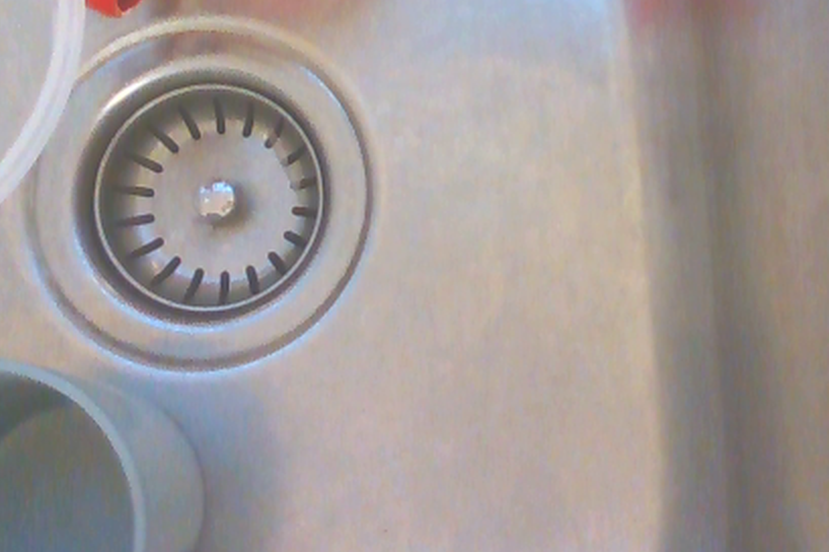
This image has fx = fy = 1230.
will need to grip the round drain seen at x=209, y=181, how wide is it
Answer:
The round drain seen at x=209, y=181 is roughly 2.9 inches across.
